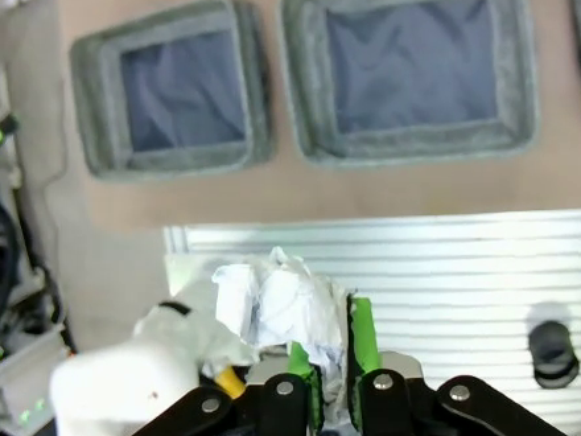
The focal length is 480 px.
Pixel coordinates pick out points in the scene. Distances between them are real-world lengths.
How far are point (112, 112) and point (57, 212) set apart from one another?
1605 millimetres

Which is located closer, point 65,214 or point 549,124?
point 549,124

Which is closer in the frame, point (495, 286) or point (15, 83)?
point (495, 286)

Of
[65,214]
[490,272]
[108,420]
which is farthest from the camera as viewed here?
[65,214]

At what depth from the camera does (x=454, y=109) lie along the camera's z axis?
57.1 cm

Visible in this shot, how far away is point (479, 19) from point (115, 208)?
0.640 metres

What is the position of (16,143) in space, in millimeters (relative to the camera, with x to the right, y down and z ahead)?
(-1333, -351, 2068)

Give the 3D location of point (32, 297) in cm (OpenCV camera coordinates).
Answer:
(-138.0, 42.8, 230.7)

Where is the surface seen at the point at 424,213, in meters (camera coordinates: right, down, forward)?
(0.177, -0.006, 0.626)

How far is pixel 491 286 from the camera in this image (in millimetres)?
767

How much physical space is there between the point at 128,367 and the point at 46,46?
1797 millimetres

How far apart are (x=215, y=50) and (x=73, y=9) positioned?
30.3 centimetres

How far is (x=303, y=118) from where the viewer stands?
591mm

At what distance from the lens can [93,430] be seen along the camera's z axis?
1.804 ft

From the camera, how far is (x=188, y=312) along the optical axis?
753 millimetres

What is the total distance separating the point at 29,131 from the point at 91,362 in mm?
1806

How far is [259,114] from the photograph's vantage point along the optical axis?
0.610 metres

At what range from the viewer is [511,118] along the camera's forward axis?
53.9cm

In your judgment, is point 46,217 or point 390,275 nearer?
point 390,275

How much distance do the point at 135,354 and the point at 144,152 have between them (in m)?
0.317

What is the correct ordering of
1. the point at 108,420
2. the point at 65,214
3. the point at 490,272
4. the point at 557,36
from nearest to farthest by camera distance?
the point at 557,36
the point at 108,420
the point at 490,272
the point at 65,214

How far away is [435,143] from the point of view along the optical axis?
58.8 centimetres

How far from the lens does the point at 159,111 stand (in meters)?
0.711
